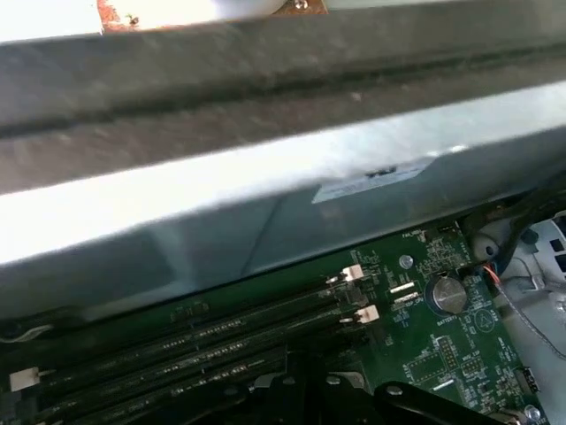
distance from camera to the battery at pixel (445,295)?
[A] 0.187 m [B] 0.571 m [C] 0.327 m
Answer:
A
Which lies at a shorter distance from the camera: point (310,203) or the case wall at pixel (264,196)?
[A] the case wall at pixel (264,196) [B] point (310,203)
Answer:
A
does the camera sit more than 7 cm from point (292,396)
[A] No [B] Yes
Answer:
B
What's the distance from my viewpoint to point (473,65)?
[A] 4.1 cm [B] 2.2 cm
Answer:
A
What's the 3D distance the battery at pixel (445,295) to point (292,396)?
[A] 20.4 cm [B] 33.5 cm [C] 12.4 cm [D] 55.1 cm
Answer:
C
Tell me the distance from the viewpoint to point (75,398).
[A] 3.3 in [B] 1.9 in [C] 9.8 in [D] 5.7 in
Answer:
D
